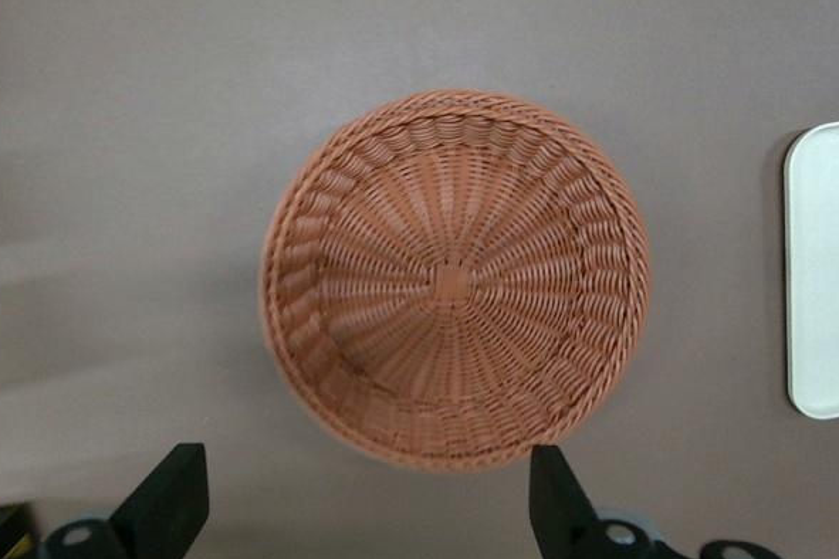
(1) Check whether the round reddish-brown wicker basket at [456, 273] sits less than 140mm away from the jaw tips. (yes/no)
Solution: No
